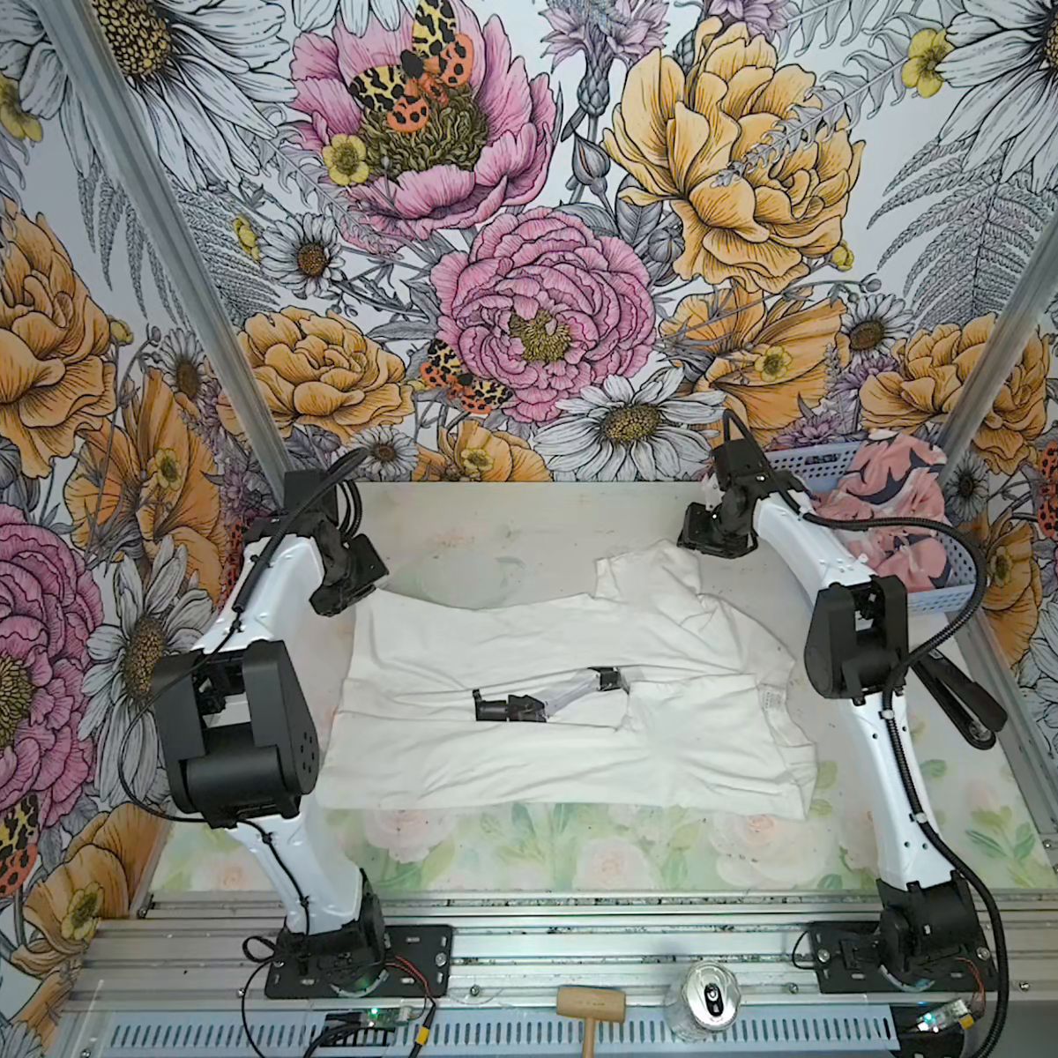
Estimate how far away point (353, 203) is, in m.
0.889
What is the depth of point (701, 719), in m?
0.941
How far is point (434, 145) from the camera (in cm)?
84.0
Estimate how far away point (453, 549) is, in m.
1.153
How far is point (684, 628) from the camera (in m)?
1.034
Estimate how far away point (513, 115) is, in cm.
81.7
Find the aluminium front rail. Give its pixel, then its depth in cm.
(168, 954), 78.1 cm
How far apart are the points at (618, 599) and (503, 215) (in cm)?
58.1
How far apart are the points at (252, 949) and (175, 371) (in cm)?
74.3
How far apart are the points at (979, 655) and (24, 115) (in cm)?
137.4
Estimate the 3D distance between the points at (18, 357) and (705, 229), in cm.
81.5
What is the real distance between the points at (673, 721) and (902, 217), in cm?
75.7
